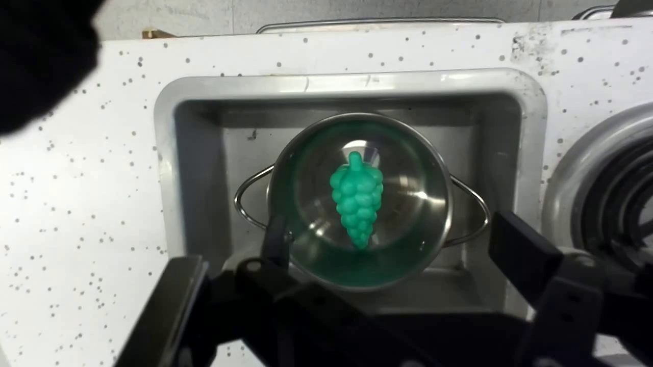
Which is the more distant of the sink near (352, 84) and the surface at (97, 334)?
The surface at (97, 334)
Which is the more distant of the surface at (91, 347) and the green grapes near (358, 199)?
The surface at (91, 347)
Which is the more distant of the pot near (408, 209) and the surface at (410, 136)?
The pot near (408, 209)
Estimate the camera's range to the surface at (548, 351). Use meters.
0.070 meters
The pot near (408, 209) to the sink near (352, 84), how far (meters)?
0.111 meters
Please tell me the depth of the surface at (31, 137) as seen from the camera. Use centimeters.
27.1 centimeters
